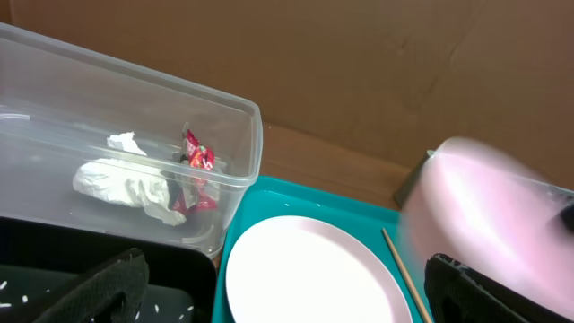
the depth at the white tissue at 124,183?
A) 279 mm
B) 508 mm
A)

Before grasping the plate at 306,274, what lateral and vertical alignment move is needed?
A) 19 mm right, 165 mm down
B) 19 mm right, 165 mm up
A)

How far do I shift left or right to line up with the white tissue at 124,183?
A) 157 mm right
B) 157 mm left
B)

The plate at 306,274 — how far ahead of the fingertips along the approach axis?
A) 261 mm
B) 148 mm
C) 85 mm
D) 458 mm
B)

